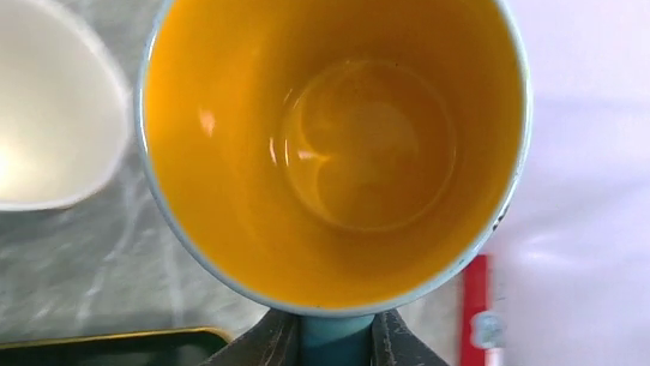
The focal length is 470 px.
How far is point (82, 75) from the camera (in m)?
0.183
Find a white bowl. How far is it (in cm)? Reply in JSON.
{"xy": [55, 95], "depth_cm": 18.2}
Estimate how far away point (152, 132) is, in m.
0.097
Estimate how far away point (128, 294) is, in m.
0.288
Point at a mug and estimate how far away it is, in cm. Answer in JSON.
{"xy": [335, 103], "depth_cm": 13.9}
